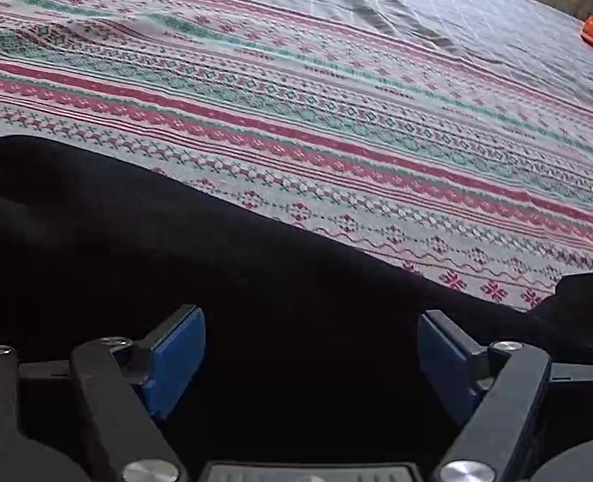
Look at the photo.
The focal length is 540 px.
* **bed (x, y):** (328, 106)
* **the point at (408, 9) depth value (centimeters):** 79.7
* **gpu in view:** no
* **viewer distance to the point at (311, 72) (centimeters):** 50.0
